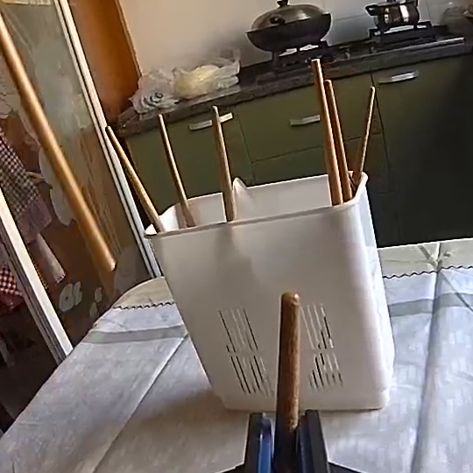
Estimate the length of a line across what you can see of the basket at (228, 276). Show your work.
Physical span: about 14.0 cm
Opposite edges: (181, 317), (382, 284)
Span in pixels = sqrt((382 - 181)^2 + (317 - 284)^2) = 204 px
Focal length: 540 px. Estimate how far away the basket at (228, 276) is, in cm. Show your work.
Distance from the camera = focal length * physical span / span in pixels = 540 * 14.0 / 204 = 37.1 cm
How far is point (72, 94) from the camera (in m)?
1.46
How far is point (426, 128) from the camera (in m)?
1.77
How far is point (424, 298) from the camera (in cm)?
48.6
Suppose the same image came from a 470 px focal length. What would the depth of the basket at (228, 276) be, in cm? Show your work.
Distance from the camera = focal length * physical span / span in pixels = 470 * 14.0 / 204 = 32.3 cm
